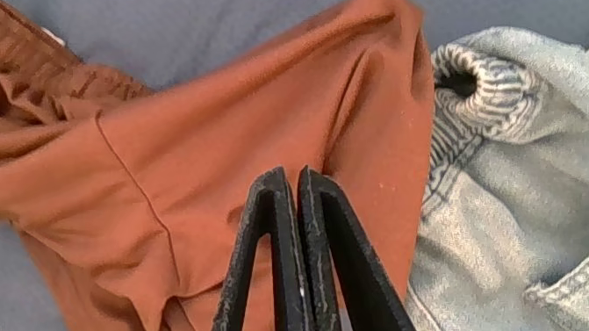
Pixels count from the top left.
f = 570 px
At what distance from the camera does the spot at column 30, row 258 appear?
[a] 45.1 cm
[b] 26.2 cm
a
Distance of the spot at column 517, row 307 from the lens?
[a] 54.2 cm
[b] 34.6 cm
b
Quick one: the spot at column 176, row 226 nearer the lens than the spot at column 10, row 303?
[a] Yes
[b] No
a
